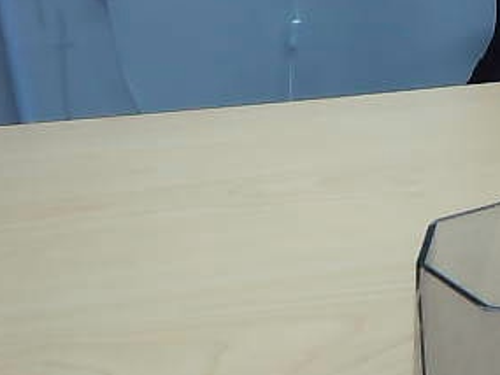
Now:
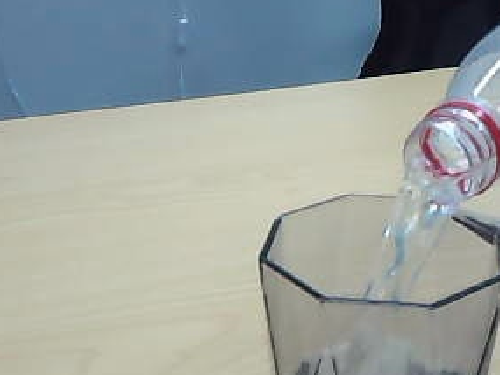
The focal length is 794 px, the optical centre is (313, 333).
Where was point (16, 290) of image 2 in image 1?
[149, 279]
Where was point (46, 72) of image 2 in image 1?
[161, 69]
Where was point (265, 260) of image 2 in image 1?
[423, 265]
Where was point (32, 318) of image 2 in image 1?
[164, 307]
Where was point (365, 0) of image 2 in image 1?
[479, 4]
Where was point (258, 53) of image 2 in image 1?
[367, 55]
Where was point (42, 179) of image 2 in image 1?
[171, 173]
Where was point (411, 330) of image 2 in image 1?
out of view
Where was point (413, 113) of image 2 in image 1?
out of view
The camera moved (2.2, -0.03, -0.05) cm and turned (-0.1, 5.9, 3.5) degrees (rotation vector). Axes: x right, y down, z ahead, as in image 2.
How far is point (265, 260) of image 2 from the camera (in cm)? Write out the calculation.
In image 1: (423, 265)
Lens distortion: small
With the camera's turn undone = (423, 265) rotated by (0.1, -5.9, -3.5) degrees = (336, 260)
Disparity in x = 336 - 265 = 71 px
Pixels from centre = 336 - 313 = 23 px
Depth = (focal length * move right - pixels from centre * move ahead) / disparity = (794 * 2.2 - 23 * (-0.05)) / 71 = (1746.8 - (-1.15)) / 71 = 1747.95 / 71 = 24.6 cm
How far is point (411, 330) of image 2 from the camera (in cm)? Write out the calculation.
In image 1: out of view, so can't triangulate
Depth by eye ≈ 23.1 cm
